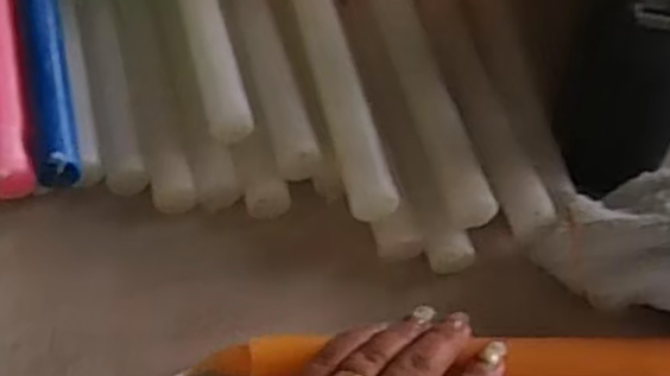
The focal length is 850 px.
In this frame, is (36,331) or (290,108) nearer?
(36,331)

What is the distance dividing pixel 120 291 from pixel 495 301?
0.591 ft

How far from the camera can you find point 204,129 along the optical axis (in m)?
0.441

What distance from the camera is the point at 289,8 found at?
50.0 centimetres

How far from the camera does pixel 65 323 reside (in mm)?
383

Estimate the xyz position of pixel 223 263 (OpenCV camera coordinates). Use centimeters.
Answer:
(-5.5, 3.8, 41.3)

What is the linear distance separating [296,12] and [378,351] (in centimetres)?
22.7

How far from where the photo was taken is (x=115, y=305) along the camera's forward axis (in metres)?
0.391

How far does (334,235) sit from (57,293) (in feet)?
0.452

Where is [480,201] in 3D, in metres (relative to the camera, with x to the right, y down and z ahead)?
(0.070, 0.007, 0.413)

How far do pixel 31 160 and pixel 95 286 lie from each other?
0.224 feet

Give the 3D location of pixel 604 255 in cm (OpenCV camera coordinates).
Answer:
(12.4, 3.2, 39.7)

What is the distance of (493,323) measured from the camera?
1.334 ft

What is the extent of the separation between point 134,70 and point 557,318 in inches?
10.40

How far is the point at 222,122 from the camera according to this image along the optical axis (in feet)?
1.424

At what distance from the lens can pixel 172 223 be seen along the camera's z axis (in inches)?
16.72

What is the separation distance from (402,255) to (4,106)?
21.3 cm

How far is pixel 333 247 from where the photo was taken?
423 mm

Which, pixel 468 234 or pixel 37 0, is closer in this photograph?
pixel 468 234

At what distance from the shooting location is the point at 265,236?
1.392 feet
